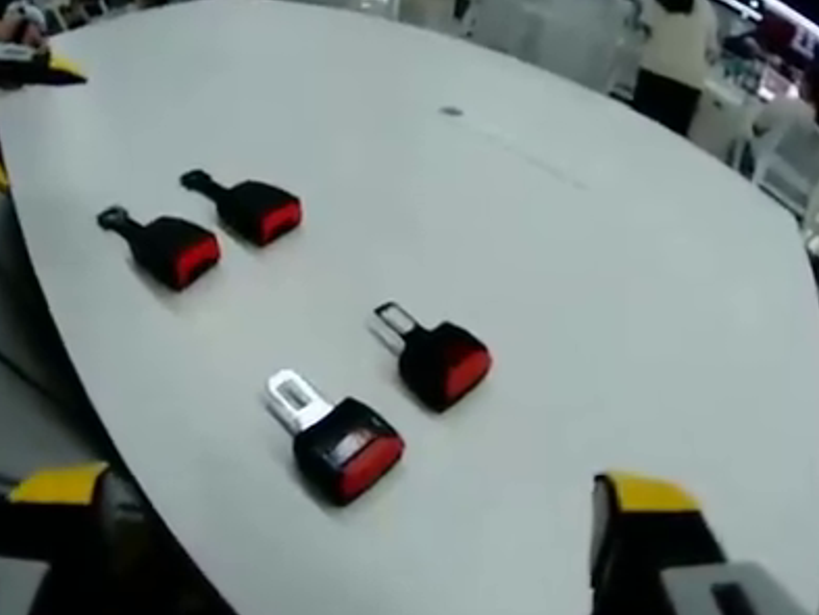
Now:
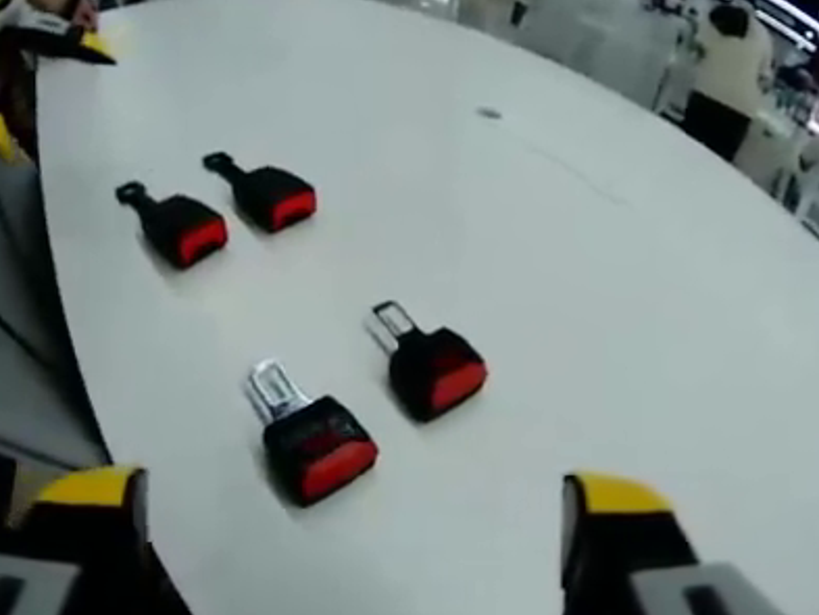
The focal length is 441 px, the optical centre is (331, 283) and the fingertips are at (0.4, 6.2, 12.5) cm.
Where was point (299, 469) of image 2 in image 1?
[333, 471]
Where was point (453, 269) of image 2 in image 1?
[441, 266]
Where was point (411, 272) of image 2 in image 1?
[402, 271]
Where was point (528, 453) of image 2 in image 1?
[541, 435]
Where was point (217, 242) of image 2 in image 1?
[211, 260]
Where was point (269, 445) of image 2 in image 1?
[299, 451]
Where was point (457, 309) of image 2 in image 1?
[451, 303]
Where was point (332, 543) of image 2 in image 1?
[373, 538]
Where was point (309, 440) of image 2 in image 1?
[338, 443]
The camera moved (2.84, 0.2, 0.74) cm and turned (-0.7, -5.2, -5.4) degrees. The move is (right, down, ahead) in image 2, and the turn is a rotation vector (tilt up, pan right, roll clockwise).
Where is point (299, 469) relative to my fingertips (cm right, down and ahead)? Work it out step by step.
In image 1: (333, 471)
Lens distortion: small
With the camera's turn undone = (333, 471) rotated by (0.7, 5.2, 5.4) degrees = (356, 466)
Parallax in x = 356 - 299 = 57 px
Pixels from centre = 356 - 331 = 25 px
Depth = (focal length × move right - pixels from centre × move ahead) / parallax = (441 × 2.84 - 25 × 0.74) / 57 = (1252.44 - 18.5) / 57 = 1233.94 / 57 = 21.6 cm
Right of the camera ≈ -1.7 cm
Down from the camera ≈ 9.8 cm
Offset = (right, down, depth) - fingertips = (-1.7, 9.8, 21.6) - (0.4, 6.2, 12.5) = (-2.1, 3.6, 9.1) cm
Would the fingertips close on that exact spot? no
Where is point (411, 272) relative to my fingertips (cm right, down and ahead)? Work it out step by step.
In image 1: (402, 271)
Lens distortion: small
With the camera's turn undone = (402, 271) rotated by (0.7, 5.2, 5.4) degrees = (445, 274)
Parallax in x = 445 - 411 = 34 px
Pixels from centre = 445 - 331 = 114 px
Depth = (focal length × move right - pixels from centre × move ahead) / parallax = (441 × 2.84 - 114 × 0.74) / 34 = (1252.44 - 84.36) / 34 = 1168.08 / 34 = 34.4 cm
Right of the camera = (x - centre x) × depth / focal length = (411 - 331) × 34.4 / 441 = 6.2 cm
Down from the camera = (y - centre y) × depth / focal length = (272 - 283) × 34.4 / 441 = -0.9 cm
Offset = (right, down, depth) - fingertips = (6.2, -0.9, 34.4) - (0.4, 6.2, 12.5) = (5.8, -7.1, 21.9) cm
Would the fingertips close on that exact spot? no
